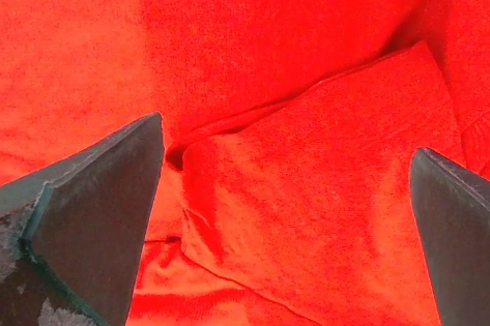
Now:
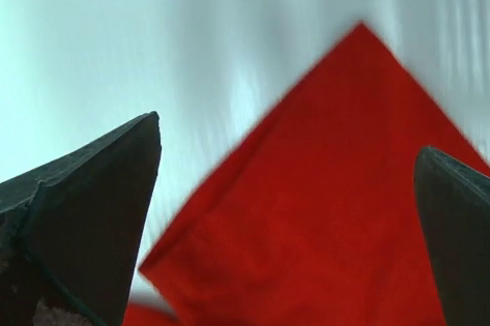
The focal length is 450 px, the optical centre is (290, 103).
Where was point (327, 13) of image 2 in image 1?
out of view
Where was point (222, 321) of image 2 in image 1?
out of view
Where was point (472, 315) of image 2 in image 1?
on the gripper
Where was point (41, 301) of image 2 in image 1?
on the gripper
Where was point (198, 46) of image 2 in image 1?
out of view
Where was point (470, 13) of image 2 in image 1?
out of view
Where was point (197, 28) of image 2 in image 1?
out of view
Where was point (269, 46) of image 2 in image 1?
out of view
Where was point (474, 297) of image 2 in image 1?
on the gripper
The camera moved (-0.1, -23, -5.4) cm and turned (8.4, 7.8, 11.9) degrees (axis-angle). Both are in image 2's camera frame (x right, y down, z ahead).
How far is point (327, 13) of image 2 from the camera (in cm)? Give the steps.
In image 1: out of view, so can't triangulate
Depth by eye ≈ 20.1 cm
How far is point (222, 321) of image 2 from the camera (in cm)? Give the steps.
In image 1: out of view, so can't triangulate
Depth by eye ≈ 24.3 cm
